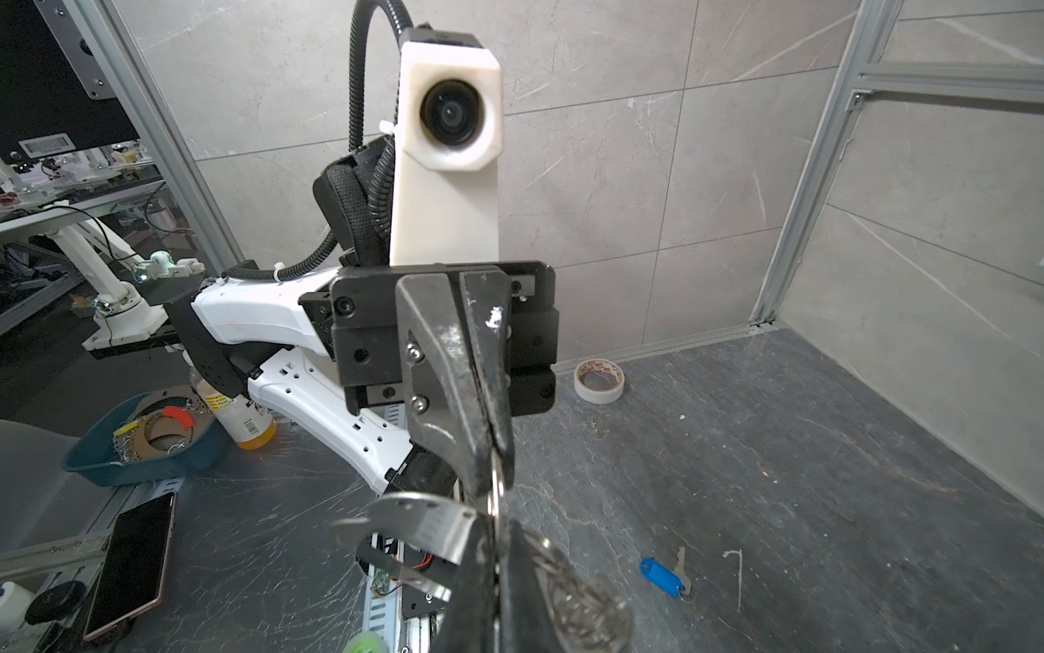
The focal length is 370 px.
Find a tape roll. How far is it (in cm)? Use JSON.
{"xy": [598, 381], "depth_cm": 69.6}
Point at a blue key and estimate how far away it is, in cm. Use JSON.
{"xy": [659, 576], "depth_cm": 44.0}
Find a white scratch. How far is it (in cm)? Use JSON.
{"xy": [740, 581], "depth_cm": 43.3}
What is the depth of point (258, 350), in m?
0.418
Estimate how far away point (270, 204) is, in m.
0.560
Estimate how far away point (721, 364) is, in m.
0.705
